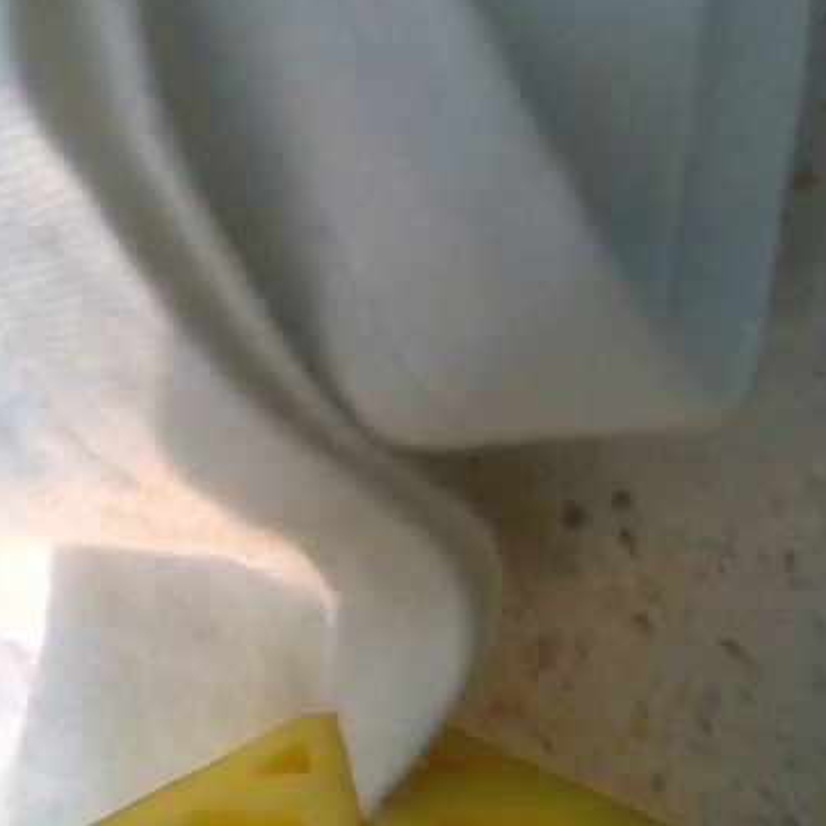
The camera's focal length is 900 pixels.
[INFO] jaws-to-cloth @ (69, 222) translation: left 3 cm, up 5 cm and forward 2 cm
